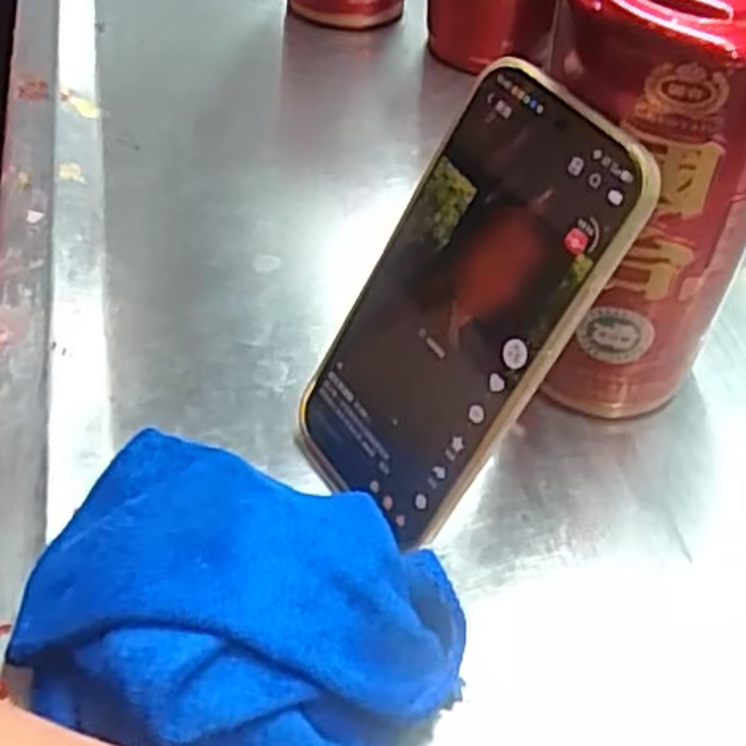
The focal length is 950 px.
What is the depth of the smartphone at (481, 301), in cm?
31.5
